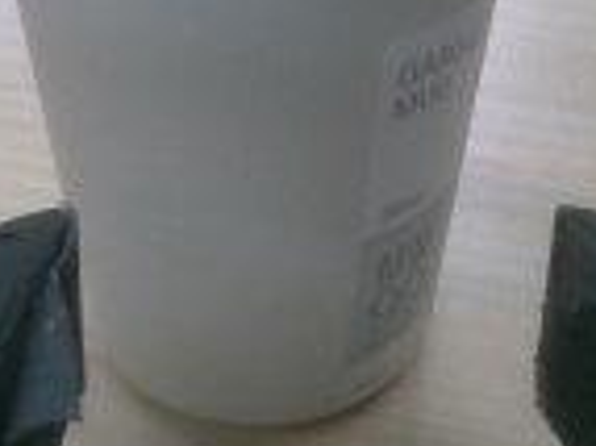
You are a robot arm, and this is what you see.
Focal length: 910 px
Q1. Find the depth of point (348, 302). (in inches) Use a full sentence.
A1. Point (348, 302) lies at roughly 5.8 inches from the camera.

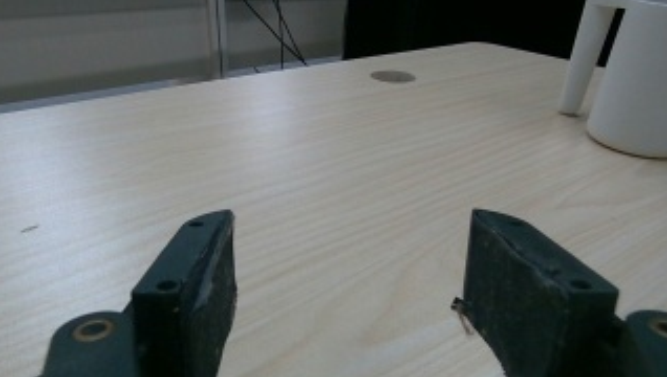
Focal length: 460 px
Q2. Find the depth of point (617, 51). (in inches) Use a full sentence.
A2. Point (617, 51) lies at roughly 12.8 inches from the camera.

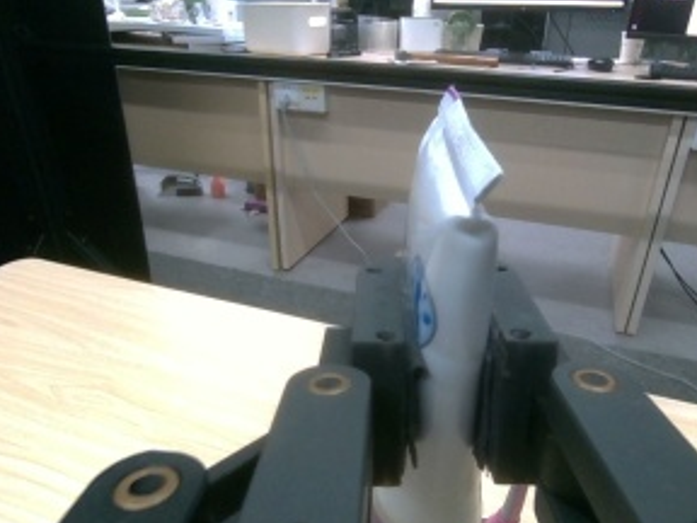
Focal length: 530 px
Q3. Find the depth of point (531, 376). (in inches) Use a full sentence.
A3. Point (531, 376) lies at roughly 2.9 inches from the camera.

